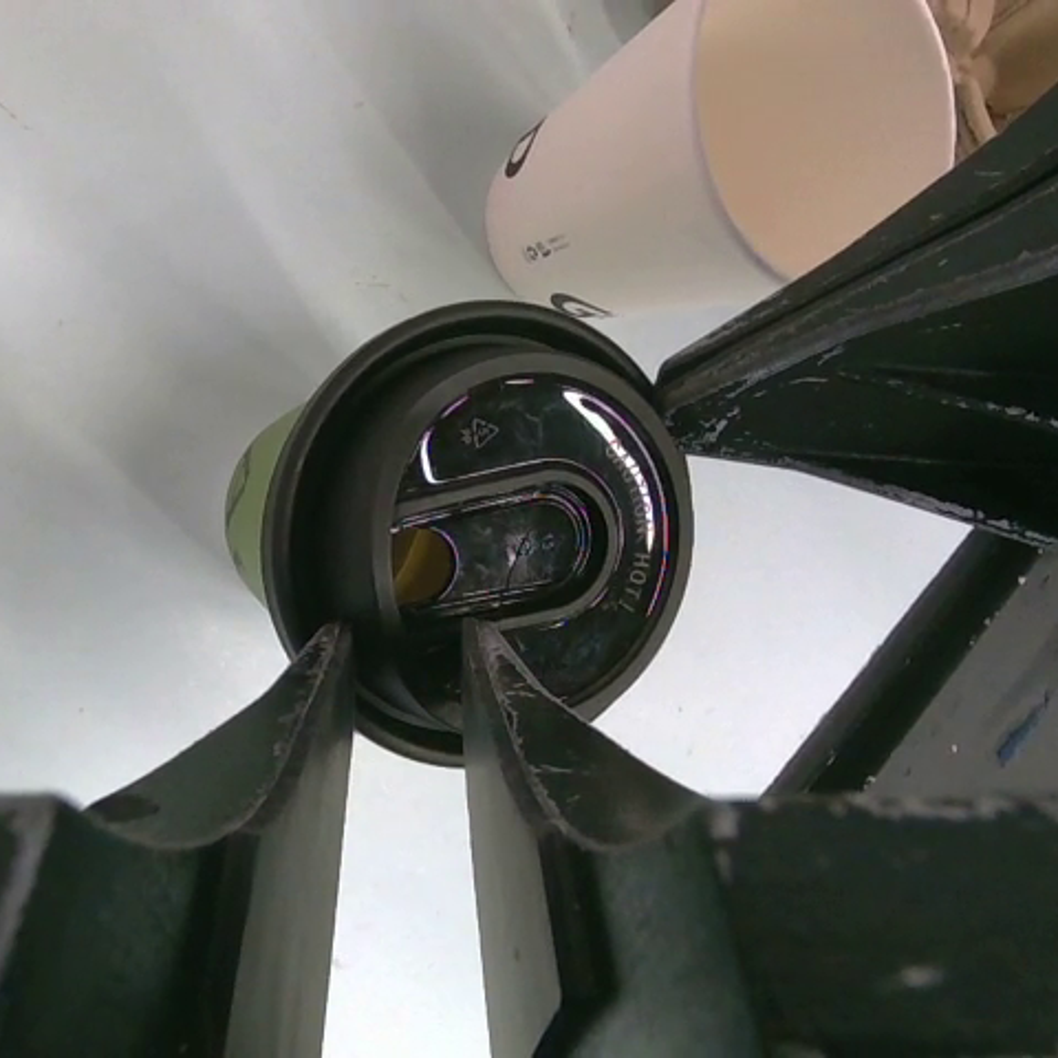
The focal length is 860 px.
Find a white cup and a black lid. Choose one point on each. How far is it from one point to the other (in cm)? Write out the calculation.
White cup: at (675, 199), depth ~ 19.7 cm
Black lid: at (510, 519), depth ~ 16.0 cm
Offset across the image ~ 8.5 cm
Depth offset = 19.7 - 16.0 = 3.7 cm
Distance = sqrt(offset across the image**2 + depth offset**2) = sqrt(8.5**2 + 3.7**2) = 9.3 cm
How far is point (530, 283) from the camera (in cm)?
27.4
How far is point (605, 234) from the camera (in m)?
0.225
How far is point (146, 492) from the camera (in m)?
0.243
